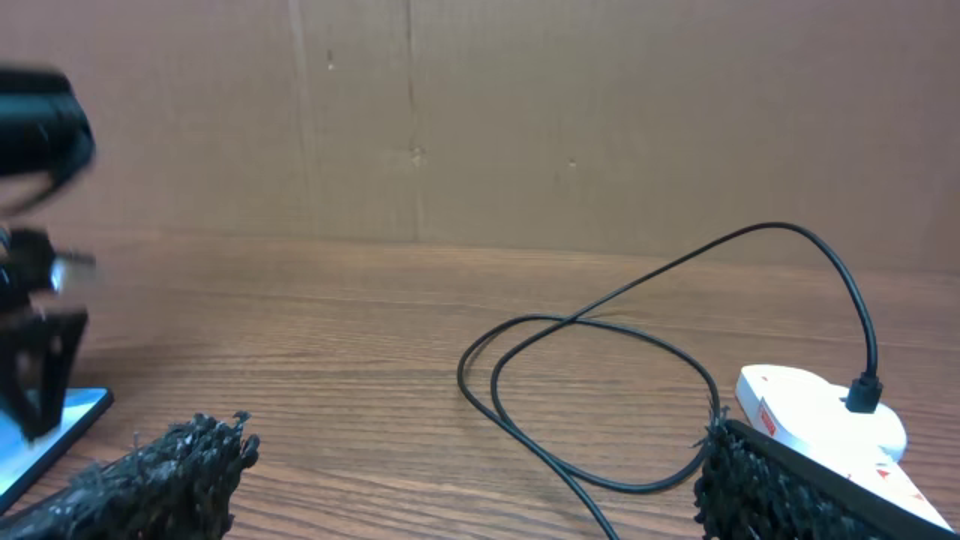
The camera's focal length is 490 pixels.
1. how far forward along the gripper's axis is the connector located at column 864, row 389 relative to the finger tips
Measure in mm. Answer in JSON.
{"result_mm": 159}
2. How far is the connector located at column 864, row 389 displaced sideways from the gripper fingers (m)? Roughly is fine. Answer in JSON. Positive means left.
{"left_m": -0.23}
